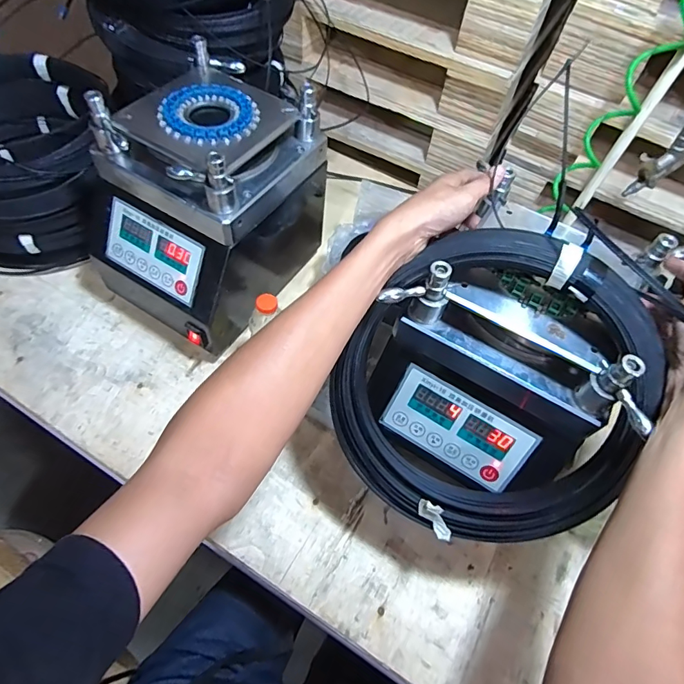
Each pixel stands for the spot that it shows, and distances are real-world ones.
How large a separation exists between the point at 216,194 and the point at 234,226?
40 millimetres

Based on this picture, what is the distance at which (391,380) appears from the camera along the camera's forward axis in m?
0.50

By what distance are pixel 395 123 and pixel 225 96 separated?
61.7 centimetres

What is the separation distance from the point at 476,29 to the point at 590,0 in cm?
18.2

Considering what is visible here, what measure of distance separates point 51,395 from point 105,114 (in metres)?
0.38

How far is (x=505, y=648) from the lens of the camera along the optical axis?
1.681ft

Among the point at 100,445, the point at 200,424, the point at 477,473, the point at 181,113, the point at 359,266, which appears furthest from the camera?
the point at 100,445

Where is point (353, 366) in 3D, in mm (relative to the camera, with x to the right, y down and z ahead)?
(12, 26, 462)

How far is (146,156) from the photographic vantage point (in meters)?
0.56

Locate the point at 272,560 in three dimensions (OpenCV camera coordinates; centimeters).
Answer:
(-8.3, 26.3, 53.7)

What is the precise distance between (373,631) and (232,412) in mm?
357

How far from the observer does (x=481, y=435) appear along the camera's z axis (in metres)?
0.48

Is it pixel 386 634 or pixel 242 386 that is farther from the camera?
pixel 386 634

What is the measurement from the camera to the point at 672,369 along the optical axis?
0.38m

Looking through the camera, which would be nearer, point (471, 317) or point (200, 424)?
point (200, 424)

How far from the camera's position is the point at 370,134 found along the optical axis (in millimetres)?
1051

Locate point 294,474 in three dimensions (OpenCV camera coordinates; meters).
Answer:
(-0.063, 0.176, 0.594)

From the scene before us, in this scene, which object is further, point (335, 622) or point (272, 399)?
point (335, 622)

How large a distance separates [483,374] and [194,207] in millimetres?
372

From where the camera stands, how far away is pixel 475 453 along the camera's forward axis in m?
0.49

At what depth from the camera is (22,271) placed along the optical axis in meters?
0.73

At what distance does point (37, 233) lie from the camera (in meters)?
0.69

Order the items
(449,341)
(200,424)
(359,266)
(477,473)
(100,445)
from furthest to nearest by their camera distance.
(100,445) > (477,473) > (449,341) > (359,266) > (200,424)
